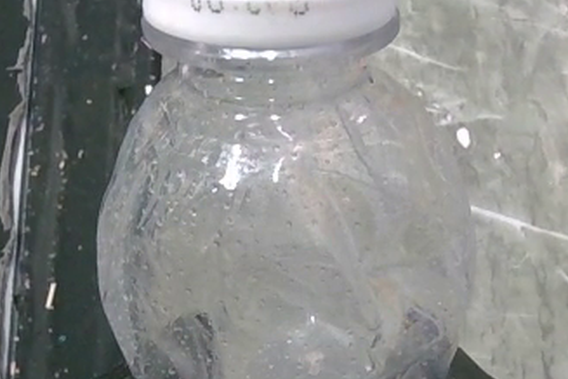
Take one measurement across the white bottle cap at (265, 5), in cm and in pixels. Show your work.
Real size ≈ 3.0 cm
Opposite edges: (143, 5), (396, 5)
Size in pixels = 396 - 143 = 253 px
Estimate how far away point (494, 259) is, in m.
0.265
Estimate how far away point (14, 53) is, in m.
0.320
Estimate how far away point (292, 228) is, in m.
0.083
